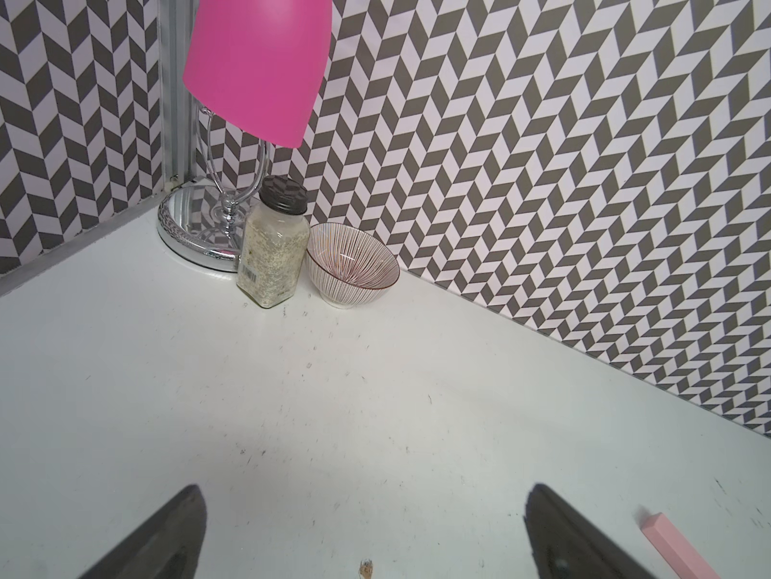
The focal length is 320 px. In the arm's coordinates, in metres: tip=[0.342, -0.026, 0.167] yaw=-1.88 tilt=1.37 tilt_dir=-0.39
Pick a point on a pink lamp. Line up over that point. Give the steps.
Pink lamp: pixel (181, 230)
Going straight down, the gripper lands: below the picture
Offset right in the picture ≈ -0.156 m
Offset up in the picture ≈ 0.292 m
Picture right, in the arm's axes = (cos(yaw), sin(yaw)) = (cos(-1.88), sin(-1.88)) = (-0.304, -0.953)
Picture up, in the arm's axes = (-sin(yaw), cos(yaw)) = (0.953, -0.304)
Move = offset right × picture right + offset up × picture up = -0.156 × (-0.304, -0.953) + 0.292 × (0.953, -0.304) = (0.326, 0.060) m
Goal = tip + move = (0.342, -0.026) + (0.326, 0.060) = (0.668, 0.034) m
Distance to move = √(0.326² + 0.060²) = 0.331 m
Lined up before the move (within 0.02 m)? 0.331 ≥ 0.02, so no
